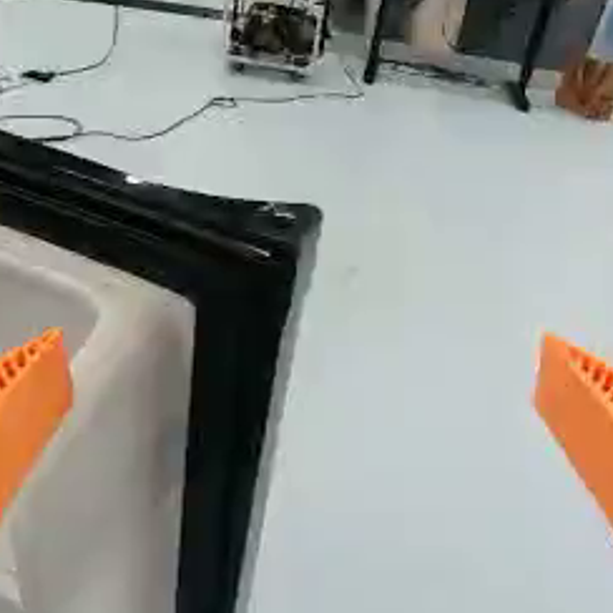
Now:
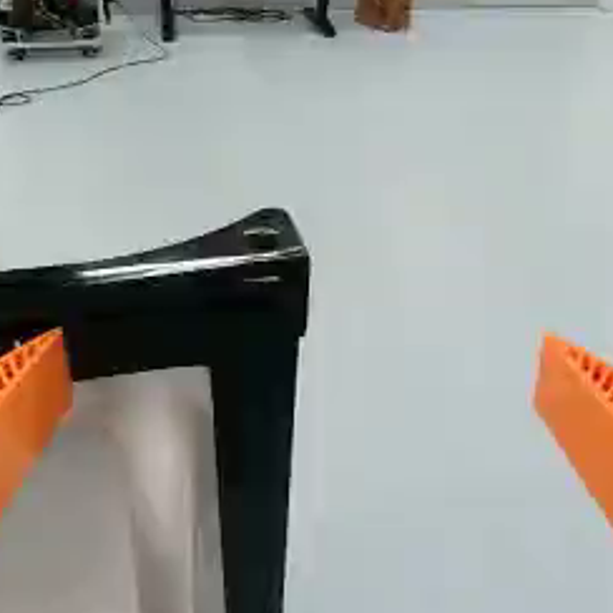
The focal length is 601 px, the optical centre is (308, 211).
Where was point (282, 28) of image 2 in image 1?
[478, 94]
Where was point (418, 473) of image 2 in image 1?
[477, 520]
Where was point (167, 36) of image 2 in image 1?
[367, 78]
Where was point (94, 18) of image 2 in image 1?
[308, 50]
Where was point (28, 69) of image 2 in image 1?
[243, 80]
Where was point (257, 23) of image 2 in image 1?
[455, 85]
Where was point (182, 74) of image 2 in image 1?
[371, 112]
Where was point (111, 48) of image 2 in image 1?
[316, 78]
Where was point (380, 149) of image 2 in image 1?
[540, 223]
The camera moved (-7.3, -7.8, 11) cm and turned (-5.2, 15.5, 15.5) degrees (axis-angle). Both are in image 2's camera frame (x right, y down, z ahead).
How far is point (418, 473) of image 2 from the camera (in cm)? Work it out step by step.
Match in image 1: (477, 520)
Lens distortion: small
With the camera's turn undone = (477, 520) rotated by (5.2, -15.5, -15.5) degrees = (371, 411)
Parallax in y = 411 − 473 = -62 px
Pixels from centre = 411 − 211 = 200 px
Depth = (focal length × move down − pixels from centre × move ahead) / parallax = (601 × (-7.8) − 200 × 11) / (-62) = (-4687.8 − 2200) / (-62) = -6887.8 / (-62) = 111.1 cm
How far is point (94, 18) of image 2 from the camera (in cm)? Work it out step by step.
Match in image 1: (308, 50)
Lens distortion: small
With the camera's turn undone = (308, 50) rotated by (5.2, -15.5, -15.5) degrees = (85, 10)
Parallax in x = 85 − 94 = -9 px, too small to triangulate
Depth ≈ 292.1 cm
